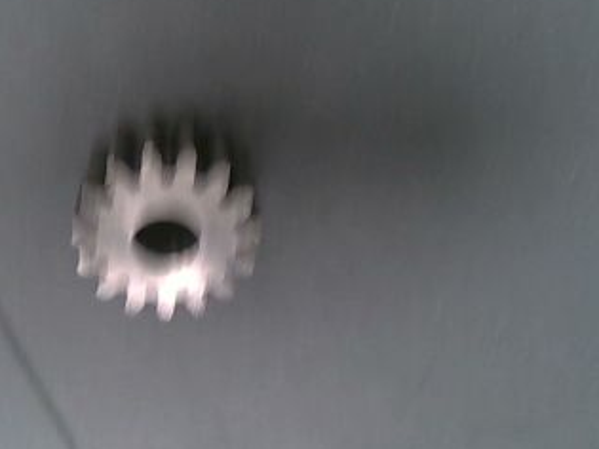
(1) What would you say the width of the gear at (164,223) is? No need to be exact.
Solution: Approx. 4 centimeters.
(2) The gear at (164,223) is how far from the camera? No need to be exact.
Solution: Approx. 16 centimeters.
